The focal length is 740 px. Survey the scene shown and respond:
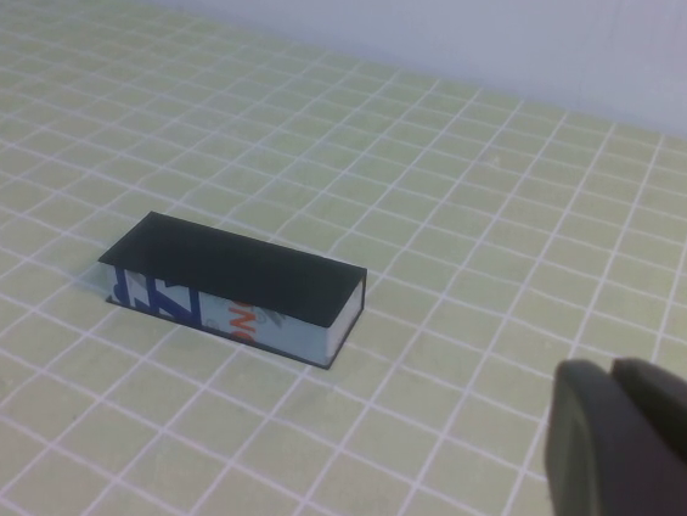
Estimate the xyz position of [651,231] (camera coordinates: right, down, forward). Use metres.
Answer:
(0.259, -0.022, 0.633)

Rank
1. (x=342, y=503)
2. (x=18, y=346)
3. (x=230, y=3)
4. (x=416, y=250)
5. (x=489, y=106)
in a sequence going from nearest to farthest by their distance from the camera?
(x=342, y=503)
(x=18, y=346)
(x=416, y=250)
(x=489, y=106)
(x=230, y=3)

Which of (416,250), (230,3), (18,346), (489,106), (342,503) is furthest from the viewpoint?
(230,3)

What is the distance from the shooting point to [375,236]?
0.613 meters

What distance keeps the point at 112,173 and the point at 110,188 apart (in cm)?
2.6

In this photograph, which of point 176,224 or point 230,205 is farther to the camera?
point 230,205

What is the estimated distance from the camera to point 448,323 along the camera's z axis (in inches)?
20.94

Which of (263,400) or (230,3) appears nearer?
(263,400)

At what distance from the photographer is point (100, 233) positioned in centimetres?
60.5

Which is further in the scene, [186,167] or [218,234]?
[186,167]

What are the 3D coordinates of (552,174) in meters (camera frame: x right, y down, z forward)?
(0.196, -0.078, 0.703)

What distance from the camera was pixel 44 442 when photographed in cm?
43.5

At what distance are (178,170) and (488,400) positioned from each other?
1.210 feet

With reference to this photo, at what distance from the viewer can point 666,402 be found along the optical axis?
0.313 feet

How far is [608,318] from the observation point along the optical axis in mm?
543

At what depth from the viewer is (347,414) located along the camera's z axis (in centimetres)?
46.0

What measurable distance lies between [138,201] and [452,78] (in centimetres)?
40.8

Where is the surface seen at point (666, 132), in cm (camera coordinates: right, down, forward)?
(33.0, -12.8, 77.1)

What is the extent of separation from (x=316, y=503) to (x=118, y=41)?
2.316 ft

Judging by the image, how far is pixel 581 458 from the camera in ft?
0.331

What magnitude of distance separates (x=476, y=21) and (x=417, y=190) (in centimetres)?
24.8

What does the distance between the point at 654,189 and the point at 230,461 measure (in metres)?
0.471

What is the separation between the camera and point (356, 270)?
19.84 inches
